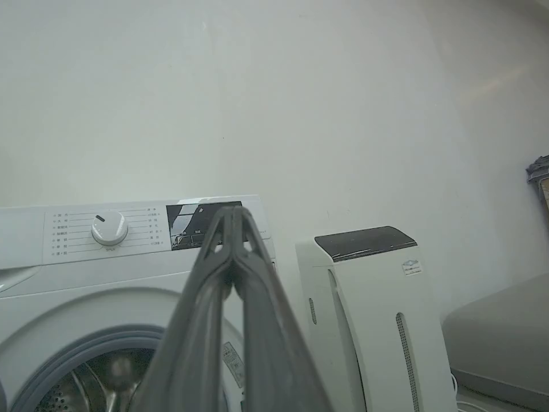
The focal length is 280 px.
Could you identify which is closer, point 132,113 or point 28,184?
point 28,184

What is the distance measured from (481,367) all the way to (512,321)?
247 millimetres

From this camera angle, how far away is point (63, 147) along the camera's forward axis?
69.0 cm

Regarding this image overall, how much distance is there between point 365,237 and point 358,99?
1.977 feet

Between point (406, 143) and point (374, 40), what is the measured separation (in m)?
0.500

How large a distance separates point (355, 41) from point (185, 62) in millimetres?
786

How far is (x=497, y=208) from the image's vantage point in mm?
1483

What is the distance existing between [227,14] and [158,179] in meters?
0.690

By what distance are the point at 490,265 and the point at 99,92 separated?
1.757 meters

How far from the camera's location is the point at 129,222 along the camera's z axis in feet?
1.446

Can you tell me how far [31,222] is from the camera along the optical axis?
0.372m

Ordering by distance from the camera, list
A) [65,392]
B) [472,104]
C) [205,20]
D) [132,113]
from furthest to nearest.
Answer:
[472,104] → [205,20] → [132,113] → [65,392]

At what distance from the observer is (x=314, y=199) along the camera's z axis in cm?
102.4

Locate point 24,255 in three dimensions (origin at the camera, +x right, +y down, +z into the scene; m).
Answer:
(-0.366, 0.074, 0.356)

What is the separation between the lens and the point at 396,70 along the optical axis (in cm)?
132.6

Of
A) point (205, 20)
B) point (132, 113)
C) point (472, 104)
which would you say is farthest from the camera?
point (472, 104)

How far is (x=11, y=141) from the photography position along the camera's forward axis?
2.081 feet

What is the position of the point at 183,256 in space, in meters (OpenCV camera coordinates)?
(-0.158, 0.089, 0.468)

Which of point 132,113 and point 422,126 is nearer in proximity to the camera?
point 132,113

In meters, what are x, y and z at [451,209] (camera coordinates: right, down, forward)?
(0.784, 0.014, 1.332)

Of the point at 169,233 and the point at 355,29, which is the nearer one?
the point at 169,233

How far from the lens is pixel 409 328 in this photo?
2.881 ft

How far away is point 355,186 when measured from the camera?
3.658 ft
